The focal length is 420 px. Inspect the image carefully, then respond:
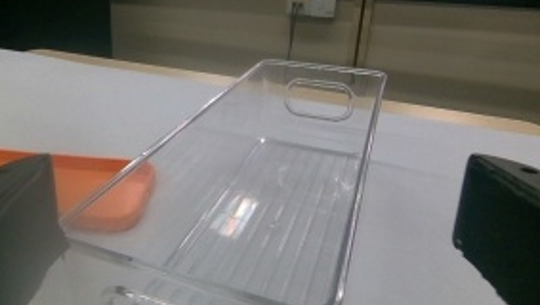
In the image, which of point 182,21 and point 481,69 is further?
point 182,21

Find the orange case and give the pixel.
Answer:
[84,185]

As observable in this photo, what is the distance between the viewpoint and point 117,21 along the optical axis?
1761mm

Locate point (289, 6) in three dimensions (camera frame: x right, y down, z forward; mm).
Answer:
(65, -526, 1498)

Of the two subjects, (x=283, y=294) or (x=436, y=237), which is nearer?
(x=283, y=294)

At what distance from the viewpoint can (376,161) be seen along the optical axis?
1.166 ft

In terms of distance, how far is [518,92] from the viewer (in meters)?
1.448

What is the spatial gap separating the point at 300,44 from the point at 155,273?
152.2 cm

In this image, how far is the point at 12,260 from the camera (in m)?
0.067

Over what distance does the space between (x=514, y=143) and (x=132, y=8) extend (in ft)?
5.445

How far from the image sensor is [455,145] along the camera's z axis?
1.288ft

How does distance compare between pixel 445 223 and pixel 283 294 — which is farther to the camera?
pixel 445 223

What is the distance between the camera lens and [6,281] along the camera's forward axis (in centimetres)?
6.5

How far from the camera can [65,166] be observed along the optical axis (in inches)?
12.23

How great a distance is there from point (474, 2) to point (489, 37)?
0.433 meters

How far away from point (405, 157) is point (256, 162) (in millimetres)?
127

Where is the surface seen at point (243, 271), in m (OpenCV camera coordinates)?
(-0.015, 0.065, 0.229)

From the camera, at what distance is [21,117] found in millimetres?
396
